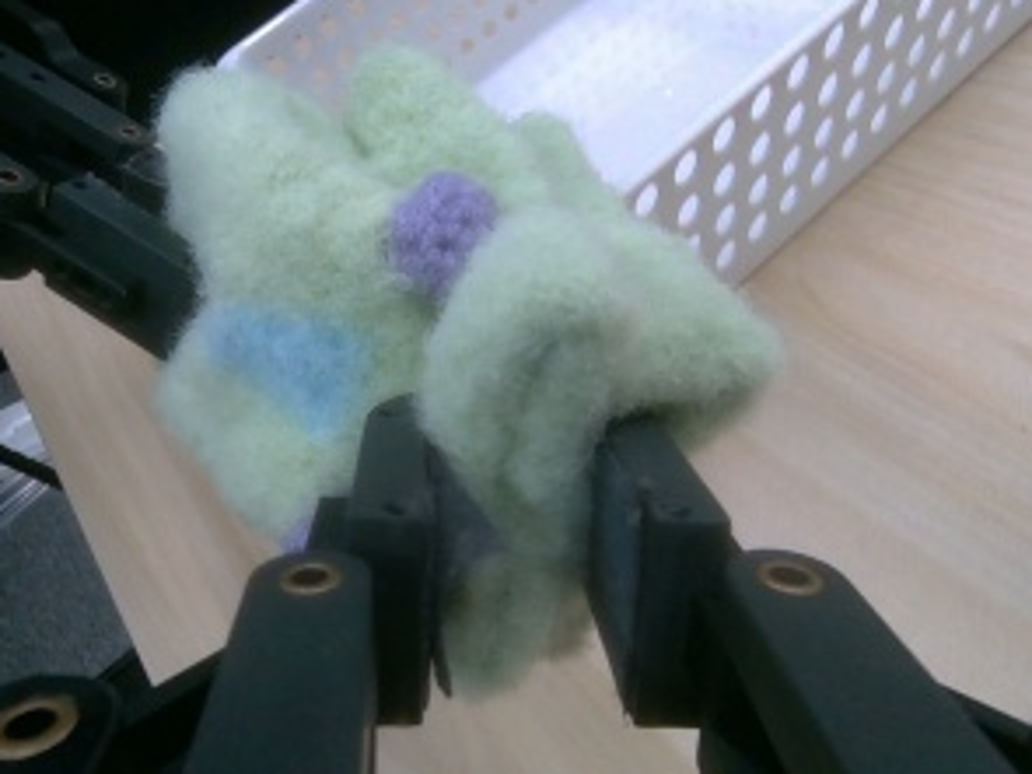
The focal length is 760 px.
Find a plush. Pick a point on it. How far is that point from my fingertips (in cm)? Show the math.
Where the fingertips would meet: at (492, 447), depth: about 11.2 cm
Plush: at (432, 264), depth: about 9.3 cm
Ahead = object depth - fingertip depth = 9.3 - 11.2 = -1.9 cm
Right of the fingertips: about -0.9 cm
Down from the fingertips: about -2.3 cm
Distance = sqrt(ahead^2 + right^2 + down^2) = sqrt((-1.9)^2 + (-0.9)^2 + (-2.3)^2) = 3.1 cm
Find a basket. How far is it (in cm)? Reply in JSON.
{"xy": [781, 71], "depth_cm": 19.8}
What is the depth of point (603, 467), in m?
0.085
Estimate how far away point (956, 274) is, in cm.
23.4
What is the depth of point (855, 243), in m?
0.254
